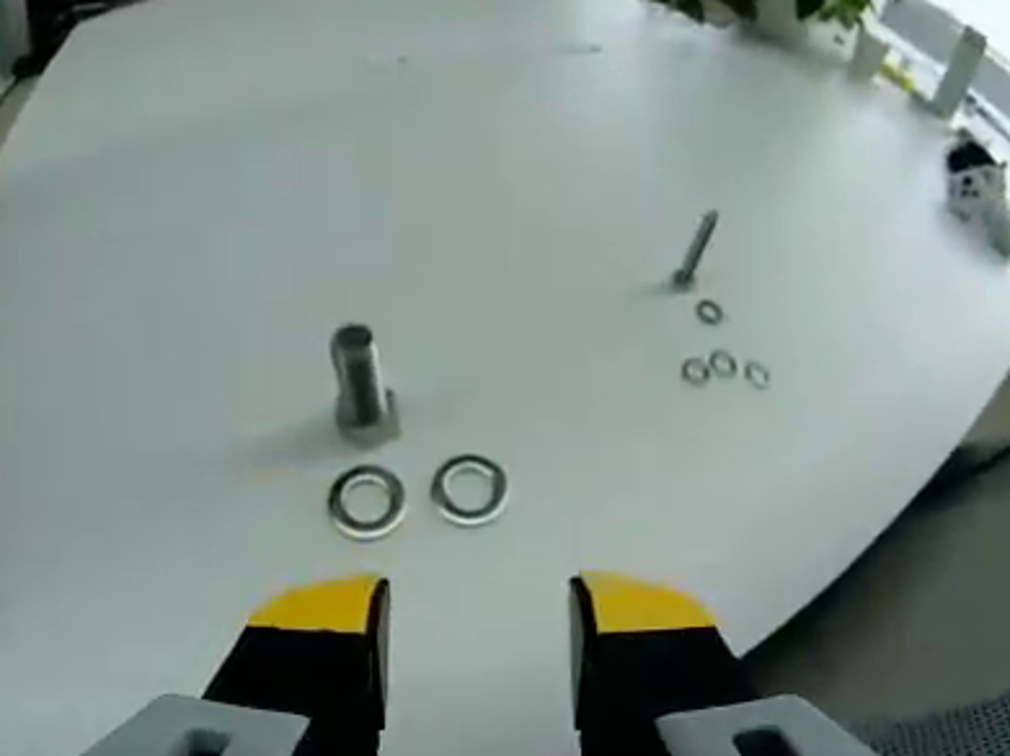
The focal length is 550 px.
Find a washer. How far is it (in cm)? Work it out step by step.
Position in the image: (468, 463)
Endpoints: (432, 490), (507, 490)
Size in the image = 507 - 432 = 75 px
True size ≈ 3.4 cm
Depth = focal length × true size / size in the image = 550 × 3.4 / 75 = 24.9 cm
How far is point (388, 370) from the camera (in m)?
0.281
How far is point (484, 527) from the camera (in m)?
0.232
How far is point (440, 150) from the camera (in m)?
0.410
